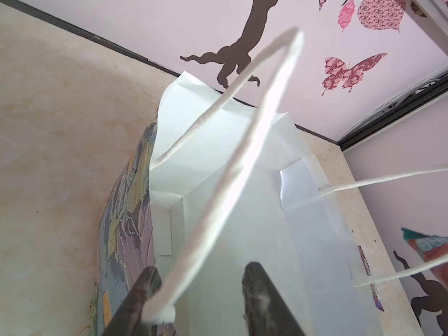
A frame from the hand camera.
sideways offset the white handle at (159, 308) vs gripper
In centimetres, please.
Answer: Left: 1.2 cm
